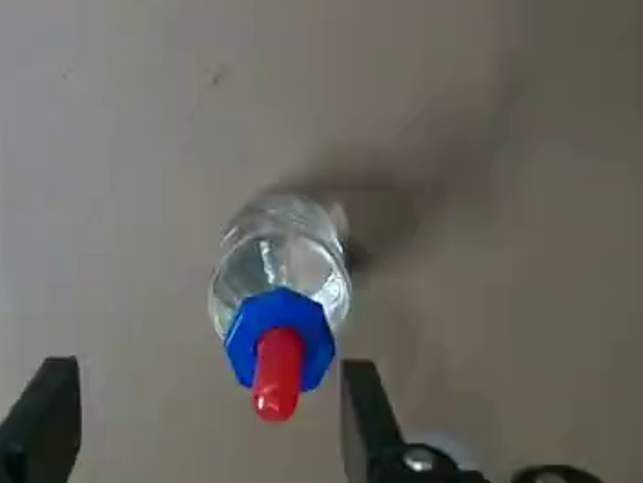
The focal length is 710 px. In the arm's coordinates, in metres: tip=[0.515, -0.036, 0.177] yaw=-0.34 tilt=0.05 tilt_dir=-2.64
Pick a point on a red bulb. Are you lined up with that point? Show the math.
Red bulb: at (279, 374)
Spot straight below the gripper: (245, 207)
Error right in the image ≈ 0.016 m
Error up in the image ≈ -0.024 m
Image right, in the arm's axes = (cos(yaw), sin(yaw)) = (cos(-0.34), sin(-0.34)) = (0.943, -0.333)
Image up, in the arm's axes = (-sin(yaw), cos(yaw)) = (0.333, 0.943)
Move = error right × image right + error up × image up = 0.016 × (0.943, -0.333) + (-0.024) × (0.333, 0.943) = (0.007, -0.028) m
New position = tip + move = (0.515, -0.036) + (0.007, -0.028) = (0.522, -0.064) m
Distance to move = √(0.007² + (-0.028)²) = 0.029 m
Lined up (within 0.02 m)? 0.029 ≥ 0.02, so no
